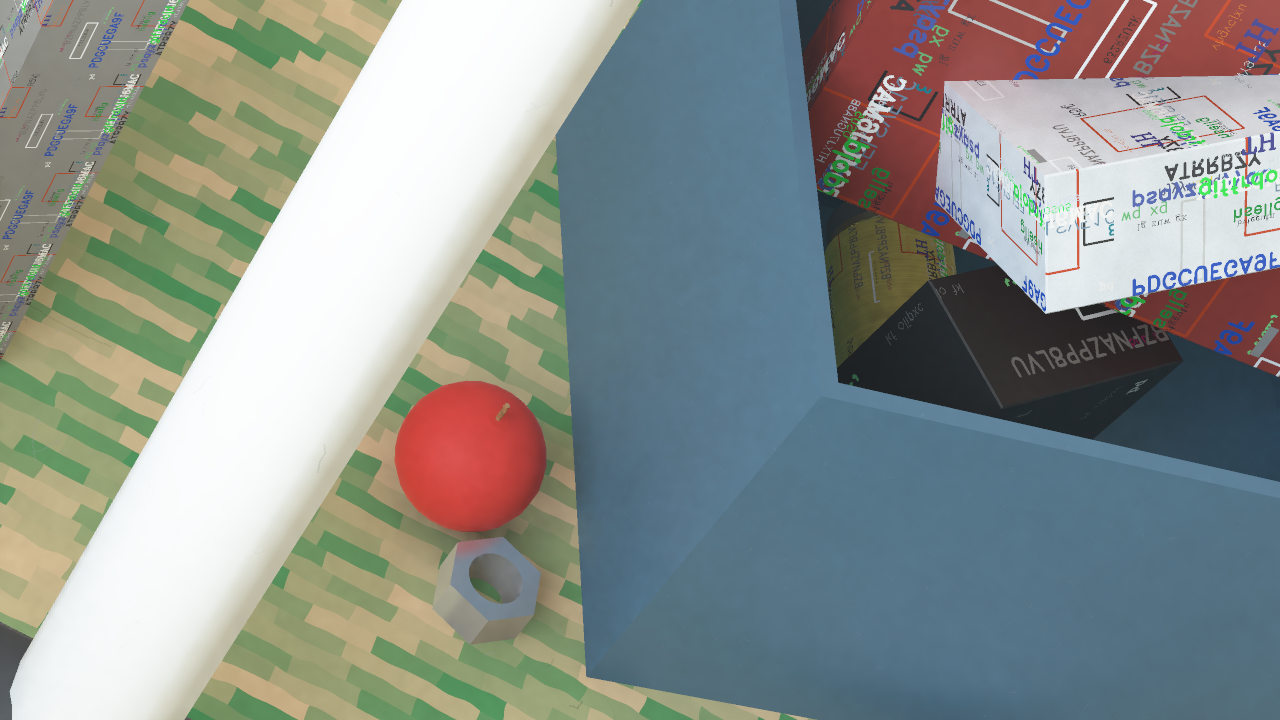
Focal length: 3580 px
Let me know whether the nut at pixel (495, 571) is farther from the camera than 100 cm. Yes or no?
Yes.

Is point (704, 257) less than 85 cm away from where the picture was taken? Yes or no?
No.

Which has the larger depth value, point (826, 42) or point (955, 252)?
Point (955, 252).

Is point (1059, 151) at less than 80 cm from the camera? Yes or no?
No.

Need depth of point (32, 546) from the camera. [centimeters]
144 cm.

Checking: how far is point (719, 628) from my camera right now (centimeters)?
150 cm.

Tell me the distance from the viewpoint to point (389, 3). [centimeters]
170 cm.

